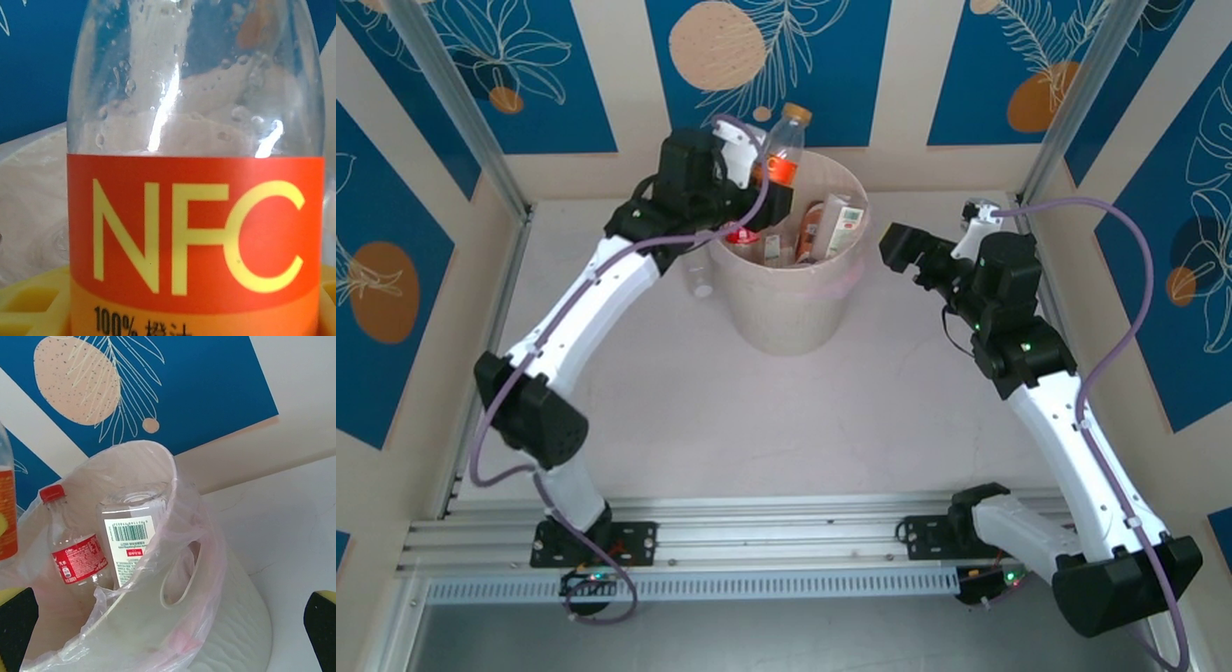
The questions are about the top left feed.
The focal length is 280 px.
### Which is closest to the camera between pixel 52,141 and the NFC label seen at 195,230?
Looks like the NFC label seen at 195,230.

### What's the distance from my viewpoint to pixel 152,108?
Its depth is about 6.7 cm.

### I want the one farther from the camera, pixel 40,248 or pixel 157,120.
It's pixel 40,248.

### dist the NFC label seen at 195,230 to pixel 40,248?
21.6 cm

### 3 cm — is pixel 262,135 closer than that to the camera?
no

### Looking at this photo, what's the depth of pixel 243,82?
About 6.7 cm.

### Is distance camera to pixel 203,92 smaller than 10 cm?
yes

